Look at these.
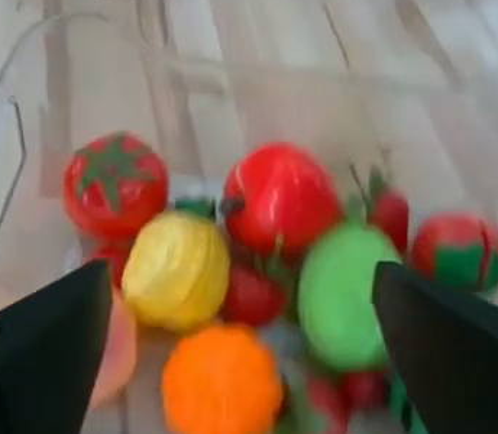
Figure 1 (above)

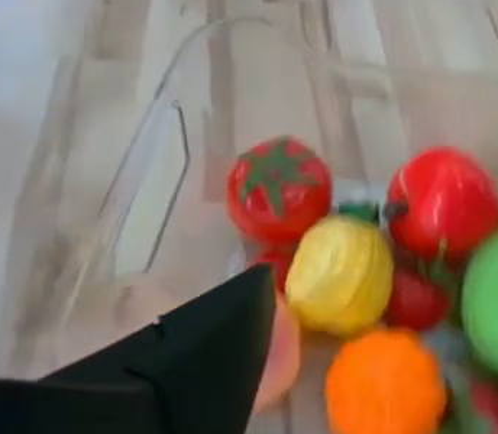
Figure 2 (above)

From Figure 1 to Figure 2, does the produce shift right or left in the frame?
Right.
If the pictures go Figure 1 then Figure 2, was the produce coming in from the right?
No.
